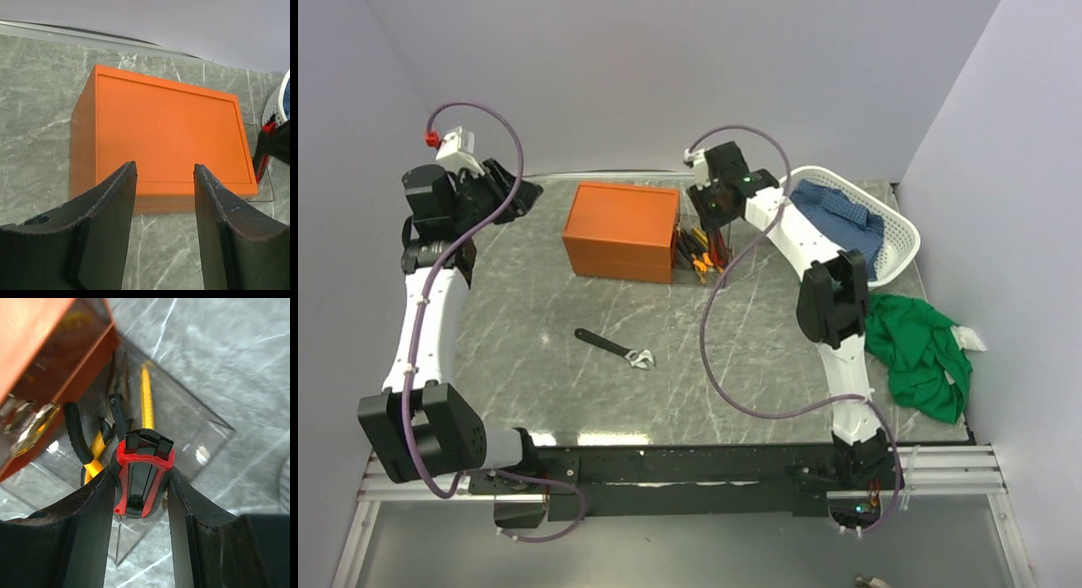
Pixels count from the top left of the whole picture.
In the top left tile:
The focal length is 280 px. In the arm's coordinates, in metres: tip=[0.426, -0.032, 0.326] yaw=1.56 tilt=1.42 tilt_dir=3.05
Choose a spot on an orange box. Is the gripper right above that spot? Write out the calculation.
Orange box: at (162, 130)
Spot straight below the gripper: (62, 245)
Gap right in the picture ≈ 0.073 m
Gap up in the picture ≈ 0.126 m
Picture right, in the arm's axes = (cos(yaw), sin(yaw)) = (cos(1.56), sin(1.56)) = (0.011, 1.000)
Picture up, in the arm's axes = (-sin(yaw), cos(yaw)) = (-1.000, 0.011)
Move = gap right × picture right + gap up × picture up = 0.073 × (0.011, 1.000) + 0.126 × (-1.000, 0.011) = (-0.125, 0.074) m
Target = tip + move = (0.426, -0.032) + (-0.125, 0.074) = (0.301, 0.042) m
Length of the move = √((-0.125)² + 0.074²) = 0.145 m
Lined up (within 0.02 m)? 0.145 ≥ 0.02, so no
